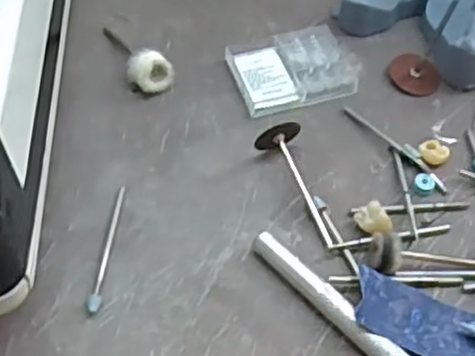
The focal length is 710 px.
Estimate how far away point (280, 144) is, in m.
0.233
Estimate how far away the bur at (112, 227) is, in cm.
22.8
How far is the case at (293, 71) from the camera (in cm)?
28.1
